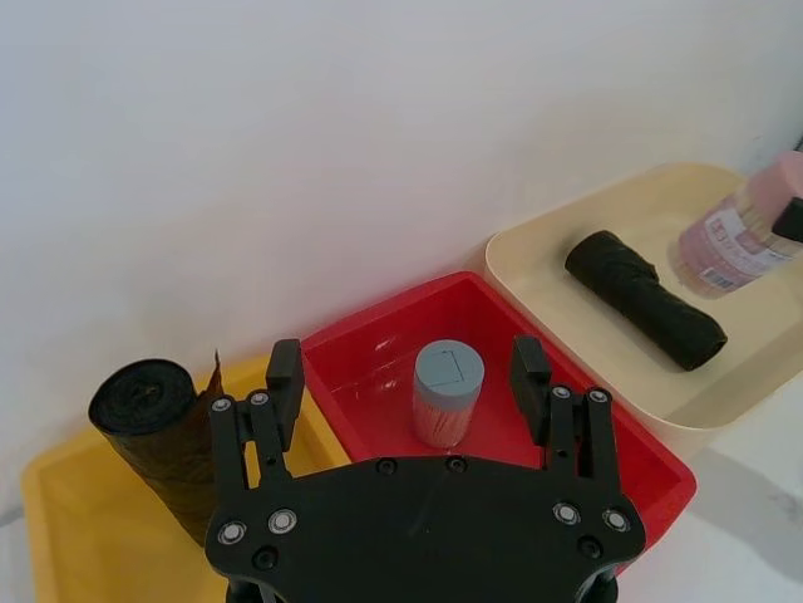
> Whats the length of the bag
Answer in centimetres. No need to be exact.
I make the bag about 17 centimeters.
> Does the width of the bag exceed 6.6 centimeters? Return a boolean.
False
